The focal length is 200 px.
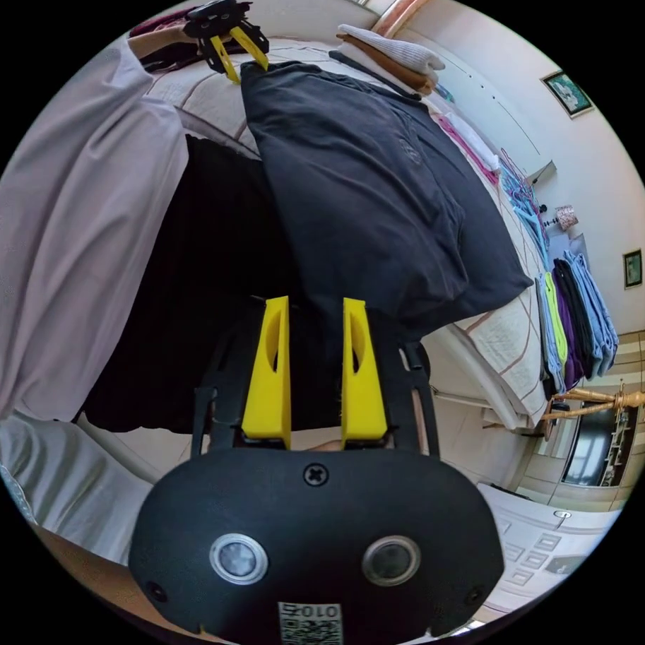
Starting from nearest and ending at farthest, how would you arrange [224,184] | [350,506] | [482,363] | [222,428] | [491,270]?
[350,506] < [222,428] < [224,184] < [491,270] < [482,363]

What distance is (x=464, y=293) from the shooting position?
252 millimetres

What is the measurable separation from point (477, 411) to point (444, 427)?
436mm

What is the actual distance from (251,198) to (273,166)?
42 mm

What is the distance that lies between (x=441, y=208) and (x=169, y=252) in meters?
0.329

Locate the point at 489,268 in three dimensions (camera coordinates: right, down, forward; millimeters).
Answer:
(300, -98, 273)

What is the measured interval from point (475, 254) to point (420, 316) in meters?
0.189

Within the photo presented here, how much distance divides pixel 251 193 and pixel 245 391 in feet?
0.678

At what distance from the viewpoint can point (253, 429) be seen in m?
0.060

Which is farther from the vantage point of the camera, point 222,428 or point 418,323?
point 418,323

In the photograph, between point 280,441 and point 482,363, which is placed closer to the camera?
point 280,441

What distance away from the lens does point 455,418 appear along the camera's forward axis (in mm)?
997

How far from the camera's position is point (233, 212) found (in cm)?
17.5

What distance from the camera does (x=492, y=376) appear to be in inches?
14.43

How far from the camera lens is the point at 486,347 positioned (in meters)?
0.327

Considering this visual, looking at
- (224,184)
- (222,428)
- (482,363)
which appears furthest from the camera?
(482,363)

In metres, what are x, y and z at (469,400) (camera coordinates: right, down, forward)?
(0.689, 0.357, 0.732)

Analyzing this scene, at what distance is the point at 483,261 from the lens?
26.8 cm

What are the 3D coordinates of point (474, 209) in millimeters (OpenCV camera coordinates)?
(293, -220, 279)

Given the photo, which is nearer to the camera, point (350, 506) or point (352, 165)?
point (350, 506)

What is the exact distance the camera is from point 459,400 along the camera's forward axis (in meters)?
0.787

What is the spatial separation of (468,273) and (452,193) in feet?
0.485

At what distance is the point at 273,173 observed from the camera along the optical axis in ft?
0.558
